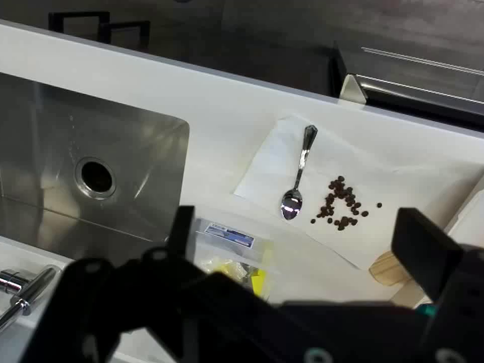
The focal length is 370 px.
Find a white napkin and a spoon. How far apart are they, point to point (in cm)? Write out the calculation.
White napkin: pixel (397, 187), depth ≈ 58.9 cm
Spoon: pixel (292, 199), depth ≈ 63.5 cm
Offset in the image plane ≈ 16.0 cm
Depth offset = 63.5 - 58.9 = 4.6 cm
Distance = √(offset in the image plane² + depth offset²) = √(16.0² + 4.6²) = 16.6 cm
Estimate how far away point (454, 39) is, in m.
1.312
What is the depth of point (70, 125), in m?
0.745
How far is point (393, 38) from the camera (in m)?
1.352
